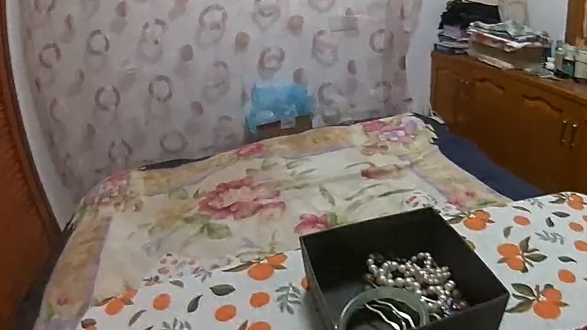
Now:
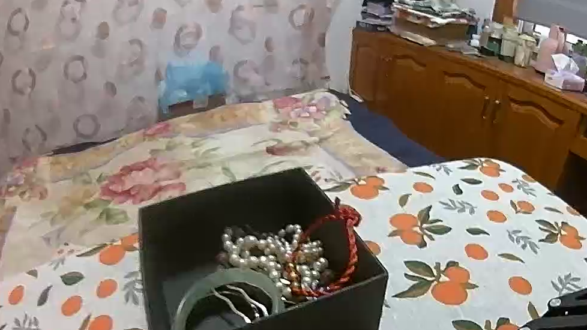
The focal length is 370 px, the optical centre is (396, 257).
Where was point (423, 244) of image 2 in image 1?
[525, 270]
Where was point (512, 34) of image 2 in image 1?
[584, 56]
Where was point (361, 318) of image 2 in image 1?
[484, 328]
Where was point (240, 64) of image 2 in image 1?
[325, 86]
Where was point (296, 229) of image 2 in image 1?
[426, 256]
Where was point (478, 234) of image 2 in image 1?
[567, 262]
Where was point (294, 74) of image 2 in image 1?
[377, 97]
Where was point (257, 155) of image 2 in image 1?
[353, 178]
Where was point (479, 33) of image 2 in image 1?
[553, 55]
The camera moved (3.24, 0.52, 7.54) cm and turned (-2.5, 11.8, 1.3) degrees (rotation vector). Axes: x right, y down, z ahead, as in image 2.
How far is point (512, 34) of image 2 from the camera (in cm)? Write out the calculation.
In image 1: (584, 56)
Lens distortion: too large to triangulate
Estimated depth ~ 151.1 cm
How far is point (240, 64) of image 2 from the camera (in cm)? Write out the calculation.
In image 1: (325, 86)
Lens distortion: too large to triangulate
Estimated depth ~ 169.4 cm
